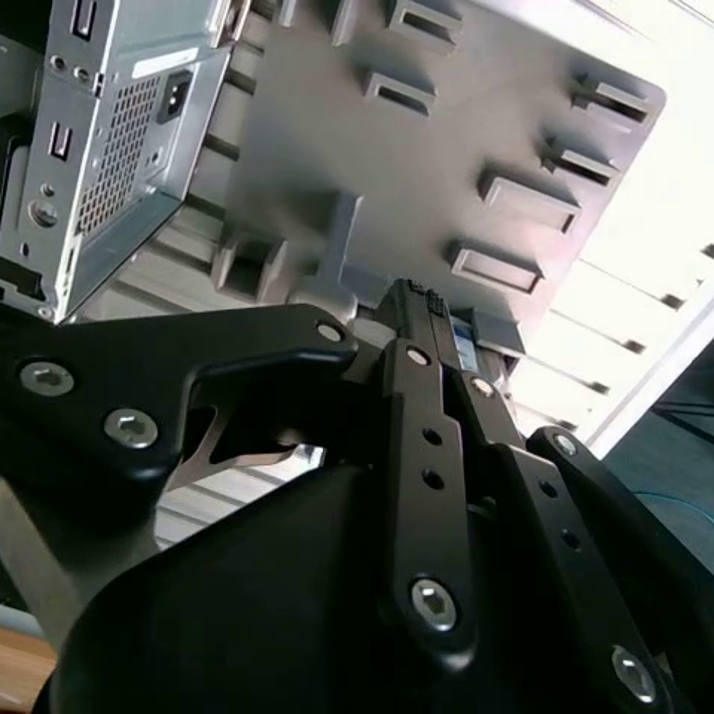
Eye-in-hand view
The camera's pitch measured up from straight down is 32 deg.
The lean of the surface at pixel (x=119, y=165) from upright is 2 deg.
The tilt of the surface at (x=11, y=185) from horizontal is 11 deg.
